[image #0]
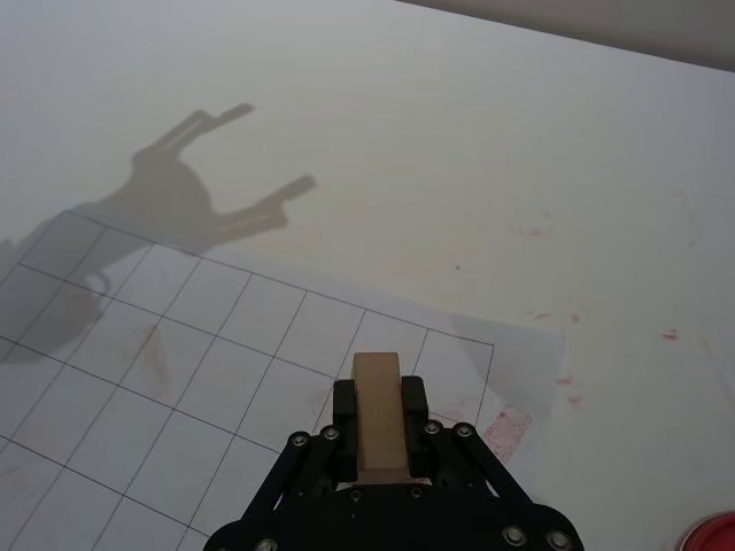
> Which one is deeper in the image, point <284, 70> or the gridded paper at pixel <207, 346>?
point <284, 70>
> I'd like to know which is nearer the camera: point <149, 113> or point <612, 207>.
point <612, 207>
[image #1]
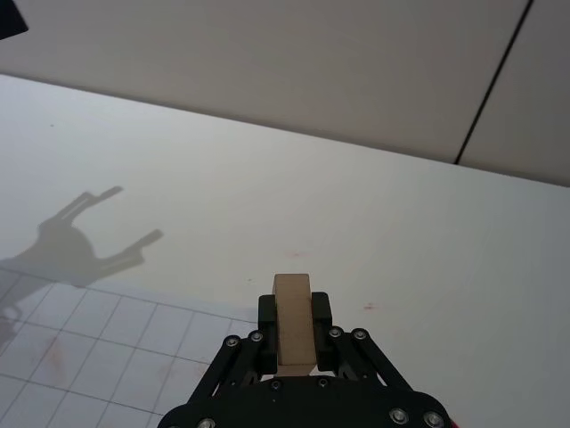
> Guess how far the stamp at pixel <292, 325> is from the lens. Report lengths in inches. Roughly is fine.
6
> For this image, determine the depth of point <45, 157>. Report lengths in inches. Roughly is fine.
16
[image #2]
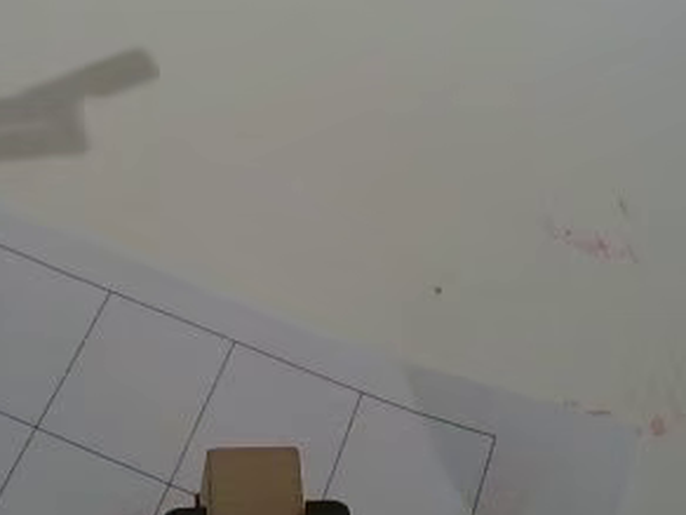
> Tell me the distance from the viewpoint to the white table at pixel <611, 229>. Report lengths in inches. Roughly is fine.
9
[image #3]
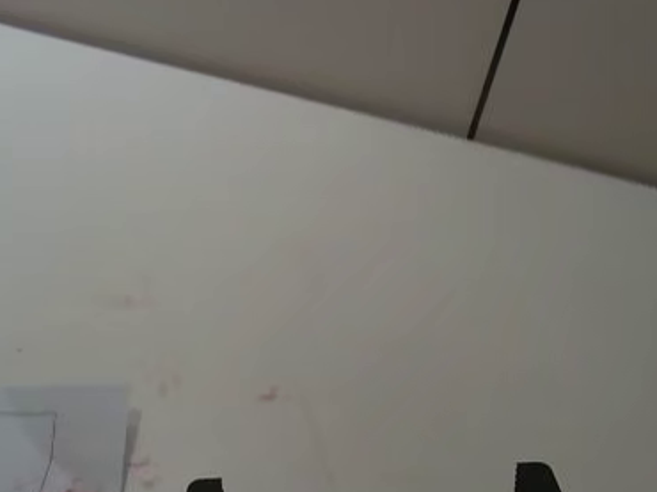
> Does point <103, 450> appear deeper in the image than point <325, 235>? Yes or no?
no
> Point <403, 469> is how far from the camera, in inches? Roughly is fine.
11
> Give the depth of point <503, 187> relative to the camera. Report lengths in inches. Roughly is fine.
16
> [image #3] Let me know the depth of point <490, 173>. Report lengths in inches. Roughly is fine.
16
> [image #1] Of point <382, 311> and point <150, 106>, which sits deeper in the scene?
point <150, 106>
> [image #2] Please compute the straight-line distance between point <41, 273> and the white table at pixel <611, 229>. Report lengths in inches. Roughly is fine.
6
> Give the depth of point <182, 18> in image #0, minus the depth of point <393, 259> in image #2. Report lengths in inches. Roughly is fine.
5
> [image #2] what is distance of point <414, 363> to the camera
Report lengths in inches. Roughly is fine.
8
